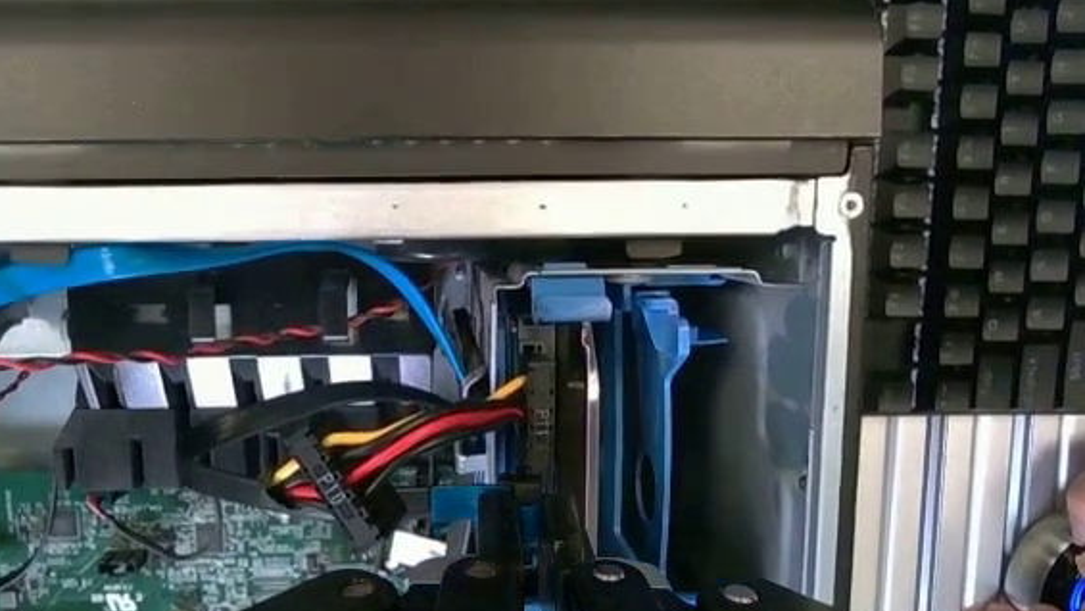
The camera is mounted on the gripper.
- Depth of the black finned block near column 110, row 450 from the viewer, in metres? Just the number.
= 0.23
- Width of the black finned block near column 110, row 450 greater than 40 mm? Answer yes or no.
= No.
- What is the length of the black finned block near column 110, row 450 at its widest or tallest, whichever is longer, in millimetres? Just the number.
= 37
